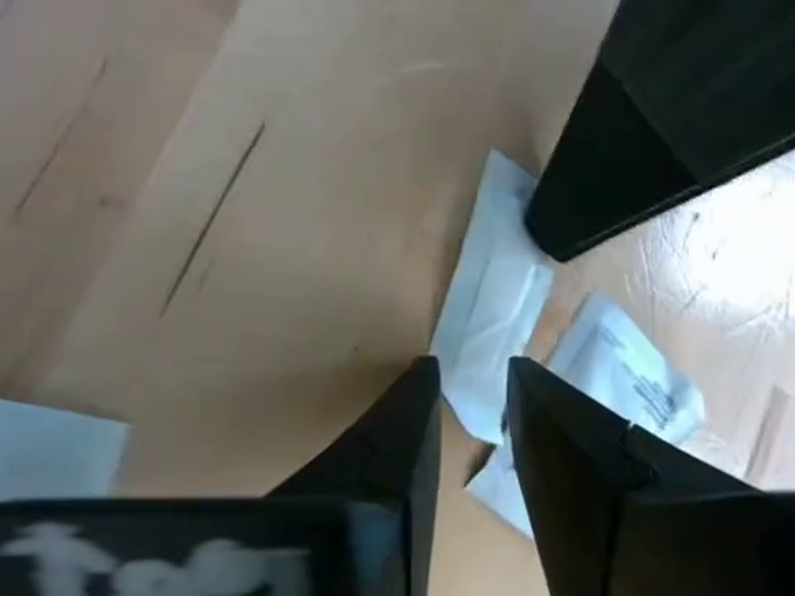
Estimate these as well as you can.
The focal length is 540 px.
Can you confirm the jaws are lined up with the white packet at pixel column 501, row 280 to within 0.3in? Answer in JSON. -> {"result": false}
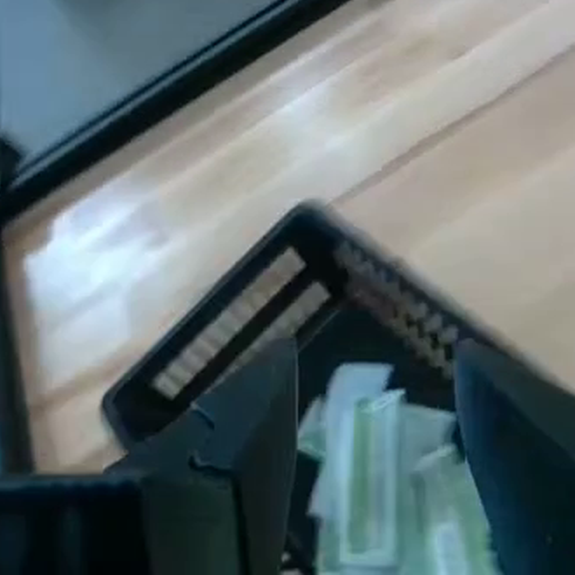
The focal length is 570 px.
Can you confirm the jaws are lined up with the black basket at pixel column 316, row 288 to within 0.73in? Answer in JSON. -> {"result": false}
